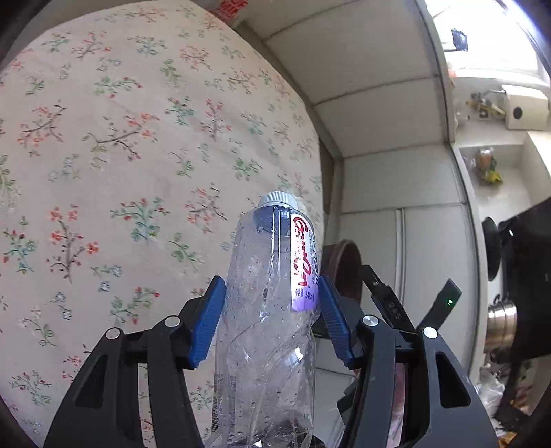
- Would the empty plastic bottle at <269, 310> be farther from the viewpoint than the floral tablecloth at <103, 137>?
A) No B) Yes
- A)
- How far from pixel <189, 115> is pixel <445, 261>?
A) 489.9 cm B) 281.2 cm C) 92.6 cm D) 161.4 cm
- C)
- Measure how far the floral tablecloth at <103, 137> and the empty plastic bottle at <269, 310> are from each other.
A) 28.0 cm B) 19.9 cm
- B)
